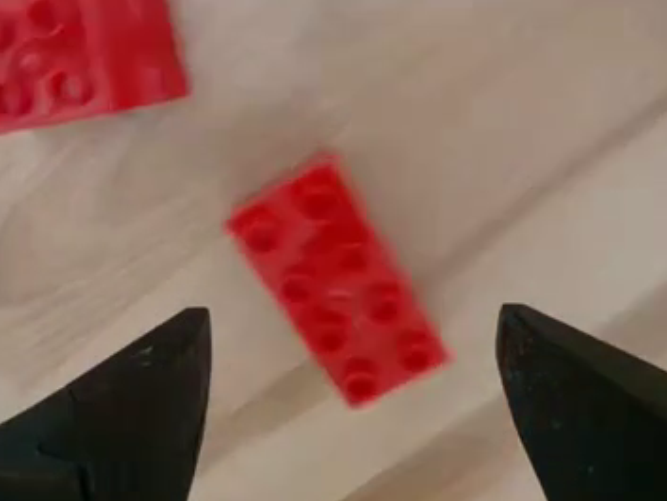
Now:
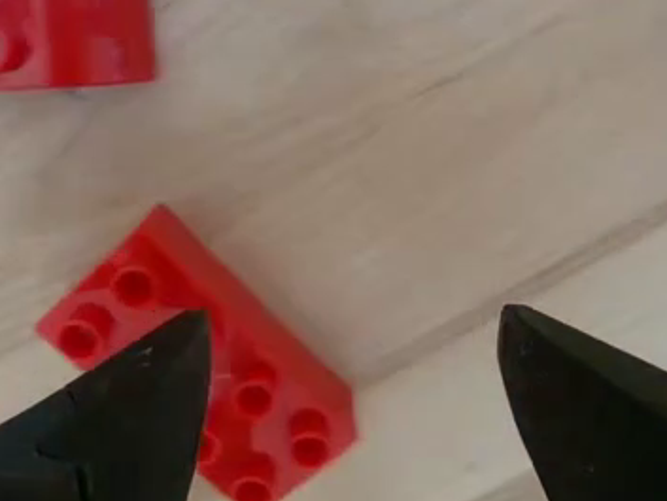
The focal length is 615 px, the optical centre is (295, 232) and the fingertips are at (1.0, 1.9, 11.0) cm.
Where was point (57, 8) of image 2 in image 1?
[111, 53]
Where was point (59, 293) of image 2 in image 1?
[140, 268]
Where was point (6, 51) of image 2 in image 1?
[81, 90]
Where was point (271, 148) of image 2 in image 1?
[287, 131]
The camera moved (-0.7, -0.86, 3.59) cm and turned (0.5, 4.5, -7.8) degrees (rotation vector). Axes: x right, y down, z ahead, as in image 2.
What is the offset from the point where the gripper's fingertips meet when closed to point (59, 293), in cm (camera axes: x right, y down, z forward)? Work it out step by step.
Match in image 1: (140, 268)
Lens distortion: small
With the camera's turn undone = (140, 268) rotated by (-0.5, -4.5, 7.8) degrees = (84, 249)
Shift in y = 249 - 293 = -44 px
Pixels from centre = 249 - 232 = 17 px
Depth = (focal length * move down - pixels from centre * move ahead) / shift = (615 * (-0.86) - 17 * 3.59) / (-44) = (-528.9 - 61.03) / (-44) = -589.93 / (-44) = 13.4 cm
Right of the camera = (x - centre x) * depth / focal length = (59 - 295) * 13.4 / 615 = -5.1 cm
Down from the camera = (y - centre y) * depth / focal length = (293 - 232) * 13.4 / 615 = 1.3 cm
Offset = (right, down, depth) - fingertips = (-5.1, 1.3, 13.4) - (1.0, 1.9, 11.0) = (-6.1, -0.6, 2.4) cm
Between the fingers? no
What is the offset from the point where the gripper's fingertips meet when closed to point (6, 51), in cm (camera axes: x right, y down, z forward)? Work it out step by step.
Match in image 1: (81, 90)
Lens distortion: small
With the camera's turn undone = (81, 90) rotated by (-0.5, -4.5, 7.8) degrees = (48, 60)
Shift in x = 48 - 6 = 42 px
Pixels from centre = 48 - 295 = -247 px
Depth = (focal length * move right - pixels from centre * move ahead) / shift = (615 * (-0.7) - (-247) * 3.59) / 42 = (-430.5 - (-886.73)) / 42 = 456.23 / 42 = 10.9 cm
Right of the camera = (x - centre x) * depth / focal length = (6 - 295) * 10.9 / 615 = -5.1 cm
Down from the camera = (y - centre y) * depth / focal length = (51 - 232) * 10.9 / 615 = -3.2 cm
Offset = (right, down, depth) - fingertips = (-5.1, -3.2, 10.9) - (1.0, 1.9, 11.0) = (-6.1, -5.1, -0.1) cm
Between the fingers? no
